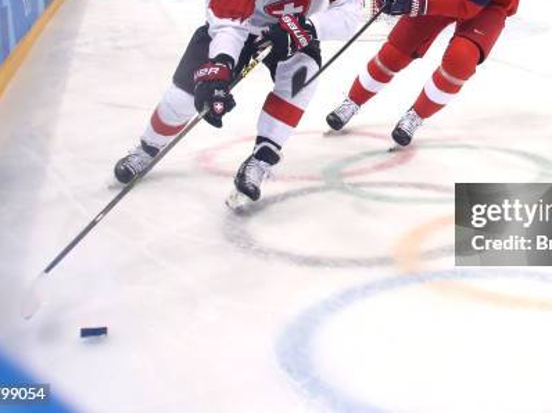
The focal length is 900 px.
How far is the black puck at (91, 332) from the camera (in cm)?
180.1
